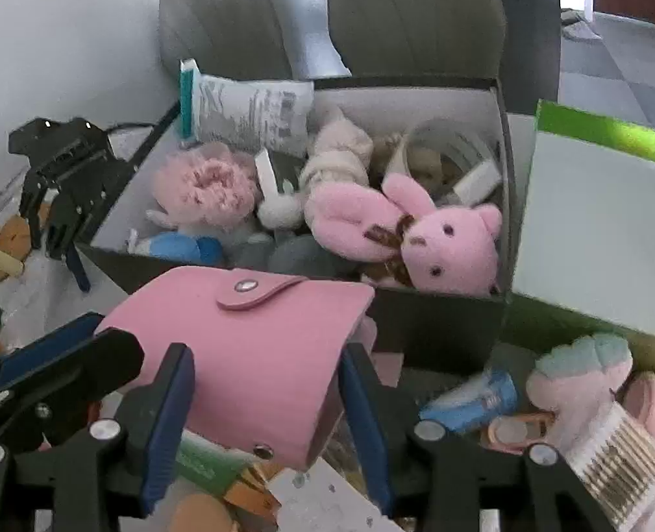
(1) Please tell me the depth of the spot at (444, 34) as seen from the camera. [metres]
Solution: Depth: 0.867 m.
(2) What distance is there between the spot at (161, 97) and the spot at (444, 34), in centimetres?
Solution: About 91.9 cm apart.
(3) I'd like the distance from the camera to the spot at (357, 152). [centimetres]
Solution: It's about 31.1 cm away.
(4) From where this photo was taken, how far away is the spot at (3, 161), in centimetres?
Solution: Somewhere near 69.7 cm.
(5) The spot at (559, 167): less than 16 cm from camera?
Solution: No.
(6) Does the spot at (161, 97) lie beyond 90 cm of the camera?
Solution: Yes.
